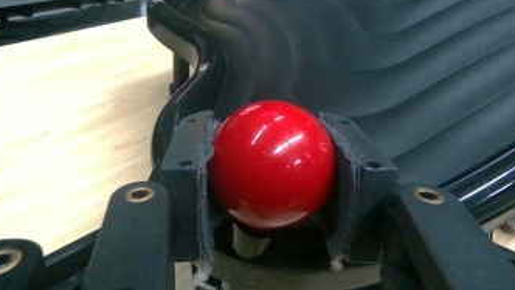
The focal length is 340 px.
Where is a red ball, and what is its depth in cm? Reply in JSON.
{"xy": [273, 163], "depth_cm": 7.8}
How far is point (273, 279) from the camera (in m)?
0.10
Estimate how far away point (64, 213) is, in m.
0.23
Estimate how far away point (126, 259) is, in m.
0.06
